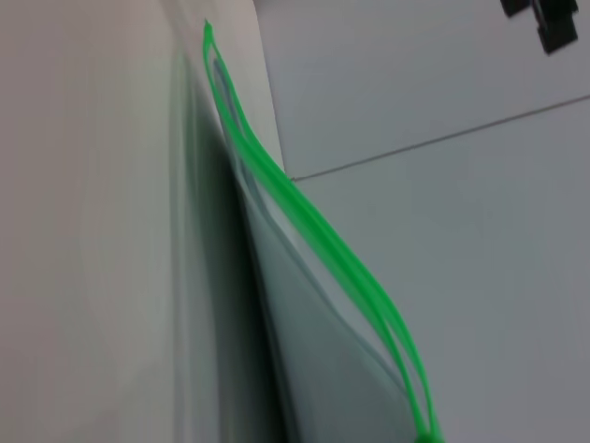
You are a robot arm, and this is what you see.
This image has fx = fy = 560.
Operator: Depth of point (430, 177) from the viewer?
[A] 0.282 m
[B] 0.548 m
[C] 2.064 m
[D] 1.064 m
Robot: B
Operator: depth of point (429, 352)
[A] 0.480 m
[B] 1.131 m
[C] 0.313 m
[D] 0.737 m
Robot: A
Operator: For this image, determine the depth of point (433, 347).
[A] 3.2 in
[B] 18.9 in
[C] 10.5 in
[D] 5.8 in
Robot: B
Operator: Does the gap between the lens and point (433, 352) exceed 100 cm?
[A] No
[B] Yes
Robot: A
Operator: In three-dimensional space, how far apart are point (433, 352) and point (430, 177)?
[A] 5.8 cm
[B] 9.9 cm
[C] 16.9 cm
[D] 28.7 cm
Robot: C
